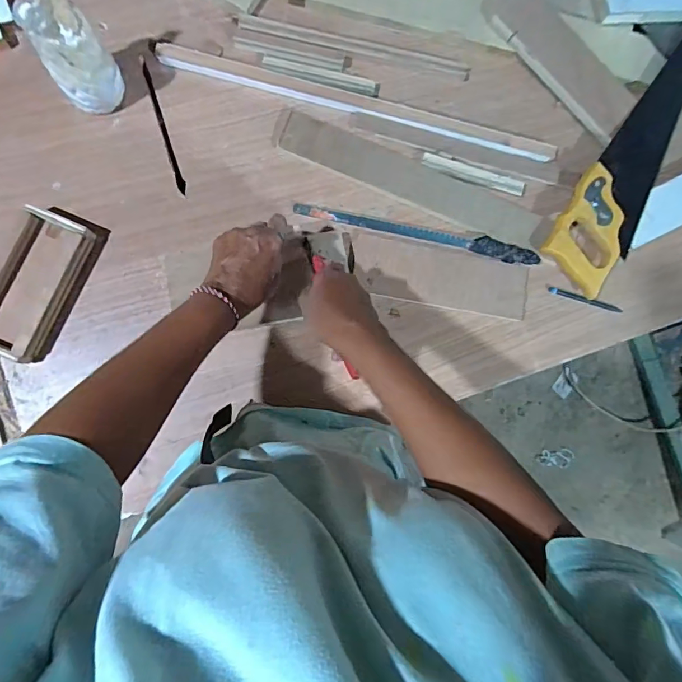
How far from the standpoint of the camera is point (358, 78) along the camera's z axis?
563 mm

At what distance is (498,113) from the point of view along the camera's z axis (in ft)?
1.973

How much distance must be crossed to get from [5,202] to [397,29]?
0.522 m

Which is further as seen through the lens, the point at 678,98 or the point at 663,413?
the point at 663,413

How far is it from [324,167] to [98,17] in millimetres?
313

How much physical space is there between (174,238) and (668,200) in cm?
63.5

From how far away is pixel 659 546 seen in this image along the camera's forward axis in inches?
55.30

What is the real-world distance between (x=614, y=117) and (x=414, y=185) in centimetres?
28.4

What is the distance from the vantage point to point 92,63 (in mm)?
456

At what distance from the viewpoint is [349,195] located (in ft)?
1.829

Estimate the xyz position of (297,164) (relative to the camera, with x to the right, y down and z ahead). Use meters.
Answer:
(-0.054, -0.217, 0.550)

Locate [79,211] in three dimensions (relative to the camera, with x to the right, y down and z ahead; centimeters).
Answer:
(-30.3, -15.0, 52.0)

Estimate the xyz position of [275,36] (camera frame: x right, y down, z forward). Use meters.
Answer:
(-0.082, -0.381, 0.559)

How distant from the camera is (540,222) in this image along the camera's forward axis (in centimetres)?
57.8

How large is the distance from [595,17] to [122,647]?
0.820 meters

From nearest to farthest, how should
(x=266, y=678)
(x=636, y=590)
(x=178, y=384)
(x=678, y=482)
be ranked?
(x=266, y=678) < (x=636, y=590) < (x=178, y=384) < (x=678, y=482)

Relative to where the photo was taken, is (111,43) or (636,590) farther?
(111,43)

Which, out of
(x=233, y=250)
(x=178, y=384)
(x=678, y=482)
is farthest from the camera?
(x=678, y=482)

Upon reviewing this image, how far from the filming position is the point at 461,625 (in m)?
0.182

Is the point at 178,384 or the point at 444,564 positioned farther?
the point at 178,384

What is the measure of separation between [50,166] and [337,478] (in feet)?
1.623

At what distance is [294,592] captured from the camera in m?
0.183

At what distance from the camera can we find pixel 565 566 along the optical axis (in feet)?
0.712
